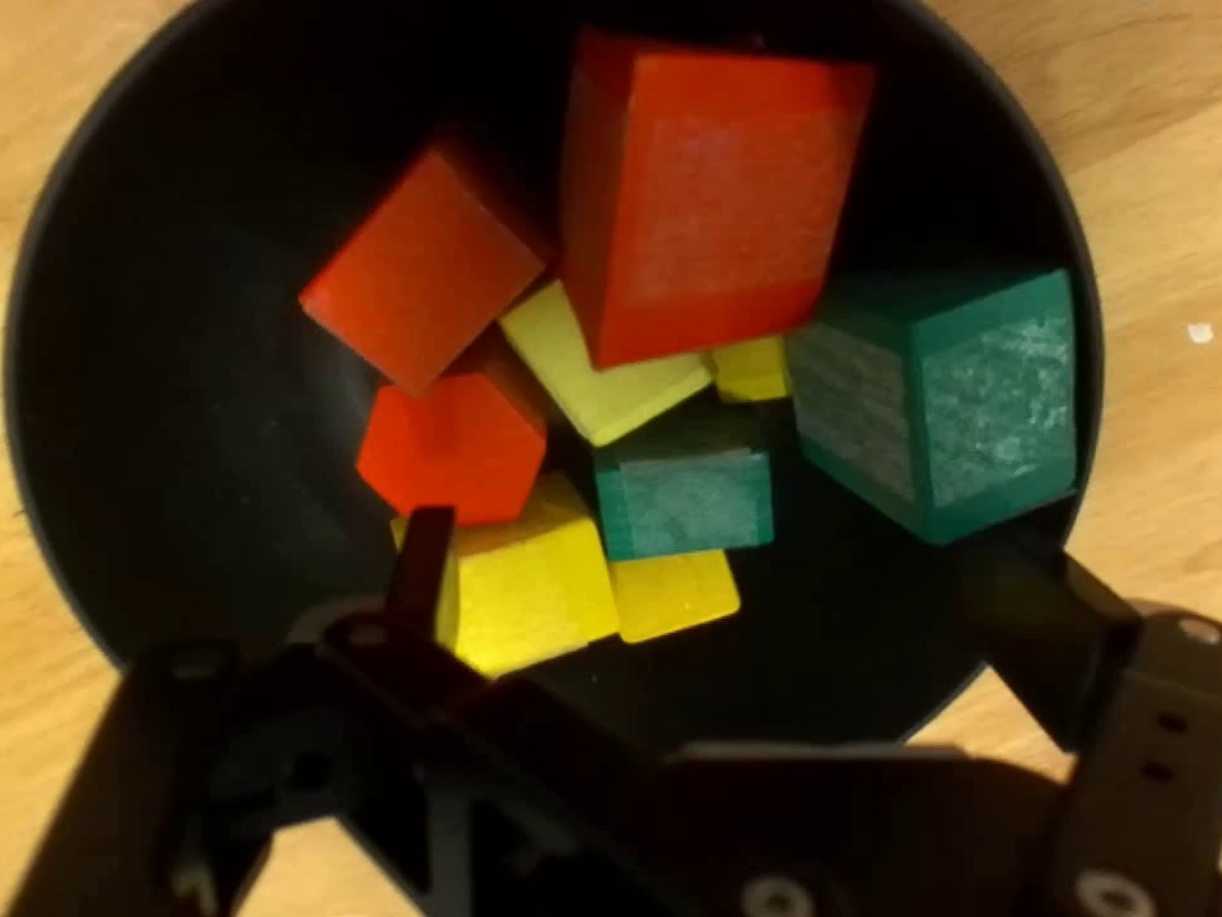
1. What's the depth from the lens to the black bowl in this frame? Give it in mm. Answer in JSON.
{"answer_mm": 181}
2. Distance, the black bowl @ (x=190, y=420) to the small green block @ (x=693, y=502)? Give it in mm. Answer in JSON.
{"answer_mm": 100}
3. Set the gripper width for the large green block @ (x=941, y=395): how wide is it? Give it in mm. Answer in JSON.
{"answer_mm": 47}
